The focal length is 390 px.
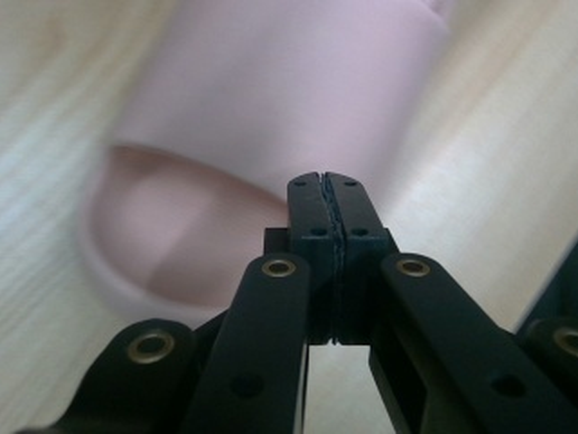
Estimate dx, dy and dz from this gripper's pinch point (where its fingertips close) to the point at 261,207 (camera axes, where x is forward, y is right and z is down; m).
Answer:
(0.069, -0.019, 0.000)

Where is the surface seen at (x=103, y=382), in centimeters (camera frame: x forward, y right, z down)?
(5.4, -2.6, 2.3)

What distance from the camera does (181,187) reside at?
17.3 cm

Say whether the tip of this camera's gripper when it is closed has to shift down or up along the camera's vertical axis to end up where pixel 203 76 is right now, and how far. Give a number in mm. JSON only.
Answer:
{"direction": "up", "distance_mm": 58}

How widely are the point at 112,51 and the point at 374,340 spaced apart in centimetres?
16.8

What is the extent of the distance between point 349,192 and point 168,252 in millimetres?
93

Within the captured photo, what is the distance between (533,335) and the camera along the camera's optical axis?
0.201 feet

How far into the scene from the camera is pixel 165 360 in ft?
0.190

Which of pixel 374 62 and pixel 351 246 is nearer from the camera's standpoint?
pixel 351 246

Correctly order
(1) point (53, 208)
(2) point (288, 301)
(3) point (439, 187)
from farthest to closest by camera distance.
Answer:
(3) point (439, 187) > (1) point (53, 208) > (2) point (288, 301)

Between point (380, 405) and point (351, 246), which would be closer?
point (351, 246)

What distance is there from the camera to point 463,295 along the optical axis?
0.070 m

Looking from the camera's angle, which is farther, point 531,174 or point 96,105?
point 531,174

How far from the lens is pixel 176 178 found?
6.84 inches

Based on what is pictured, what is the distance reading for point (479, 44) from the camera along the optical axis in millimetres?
202

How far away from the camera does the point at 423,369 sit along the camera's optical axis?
60 mm

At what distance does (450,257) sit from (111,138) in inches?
6.51

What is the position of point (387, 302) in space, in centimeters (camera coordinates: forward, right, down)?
(7.6, 1.9, 1.7)

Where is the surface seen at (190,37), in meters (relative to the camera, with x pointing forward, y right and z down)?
(0.177, -0.044, -0.081)

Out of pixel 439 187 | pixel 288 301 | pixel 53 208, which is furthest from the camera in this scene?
pixel 439 187

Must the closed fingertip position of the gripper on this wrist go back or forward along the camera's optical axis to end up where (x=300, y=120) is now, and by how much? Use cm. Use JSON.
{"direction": "forward", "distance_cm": 7.2}

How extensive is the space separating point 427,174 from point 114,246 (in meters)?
0.147

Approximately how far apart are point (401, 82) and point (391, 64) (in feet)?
0.033

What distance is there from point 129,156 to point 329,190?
0.099 m

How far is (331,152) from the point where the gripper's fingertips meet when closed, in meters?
0.078

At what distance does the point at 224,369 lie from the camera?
55 millimetres

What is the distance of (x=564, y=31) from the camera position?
209mm
